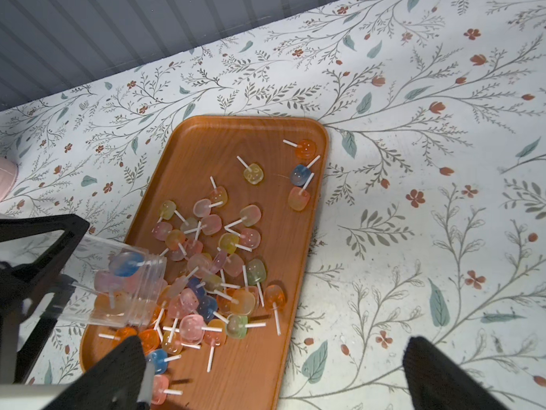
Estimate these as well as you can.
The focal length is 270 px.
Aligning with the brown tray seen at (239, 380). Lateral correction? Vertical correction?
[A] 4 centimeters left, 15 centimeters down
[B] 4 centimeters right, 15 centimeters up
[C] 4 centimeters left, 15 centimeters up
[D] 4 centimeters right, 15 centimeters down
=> A
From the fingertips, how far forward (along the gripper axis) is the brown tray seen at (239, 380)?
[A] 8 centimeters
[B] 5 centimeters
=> A
